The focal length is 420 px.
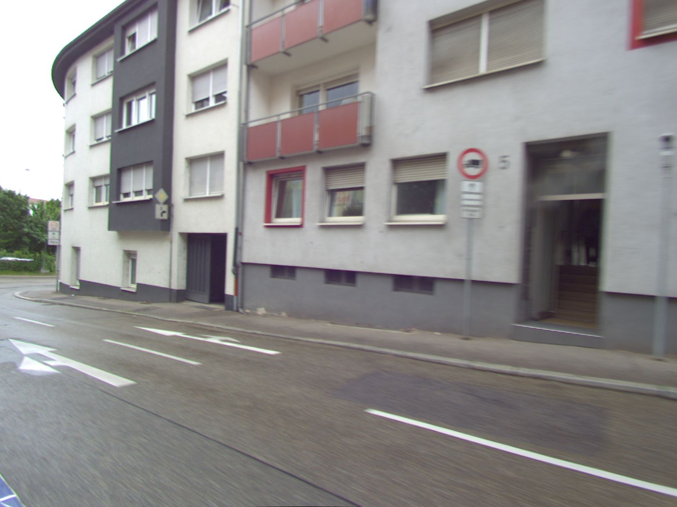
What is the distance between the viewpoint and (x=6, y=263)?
55.7 meters

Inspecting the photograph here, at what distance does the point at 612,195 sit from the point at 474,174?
7.04ft

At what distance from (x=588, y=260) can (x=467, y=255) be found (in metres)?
4.22

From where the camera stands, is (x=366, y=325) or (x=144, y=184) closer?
(x=366, y=325)

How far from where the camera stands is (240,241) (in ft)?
40.1

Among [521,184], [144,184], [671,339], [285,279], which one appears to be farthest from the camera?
[144,184]

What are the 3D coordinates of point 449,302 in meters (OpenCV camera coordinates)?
(2.17, 0.94, 8.54)

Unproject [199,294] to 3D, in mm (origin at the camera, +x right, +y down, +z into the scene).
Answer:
(-4784, 1376, 14137)

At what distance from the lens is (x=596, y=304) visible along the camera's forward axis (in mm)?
9442

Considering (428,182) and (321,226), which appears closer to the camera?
(428,182)

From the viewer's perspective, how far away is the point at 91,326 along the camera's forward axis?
10846 mm

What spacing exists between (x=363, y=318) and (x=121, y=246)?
39.6 ft

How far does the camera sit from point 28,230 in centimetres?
4716

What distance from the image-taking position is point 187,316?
41.8ft

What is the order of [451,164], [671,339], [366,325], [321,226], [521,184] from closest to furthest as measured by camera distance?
[671,339]
[521,184]
[451,164]
[366,325]
[321,226]

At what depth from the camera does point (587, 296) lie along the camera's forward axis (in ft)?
32.0

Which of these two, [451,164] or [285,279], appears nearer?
[451,164]

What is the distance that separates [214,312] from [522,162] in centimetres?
977

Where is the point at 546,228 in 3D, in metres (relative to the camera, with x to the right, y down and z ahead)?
(4.00, -0.48, 8.50)

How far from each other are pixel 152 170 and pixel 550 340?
13.7 meters

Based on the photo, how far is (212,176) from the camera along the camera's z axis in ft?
44.5

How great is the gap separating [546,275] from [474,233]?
1702 mm

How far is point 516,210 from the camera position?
7.82 meters
